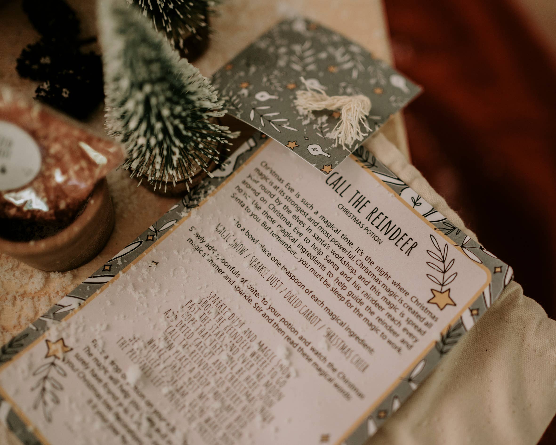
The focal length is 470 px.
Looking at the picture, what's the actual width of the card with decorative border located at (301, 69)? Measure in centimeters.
It's about 5.3 cm across.
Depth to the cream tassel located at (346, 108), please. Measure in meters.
Its depth is about 0.172 m.
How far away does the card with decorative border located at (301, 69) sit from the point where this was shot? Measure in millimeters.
Estimated at 191 mm.
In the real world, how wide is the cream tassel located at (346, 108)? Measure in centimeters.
I'd say 1.7 cm.
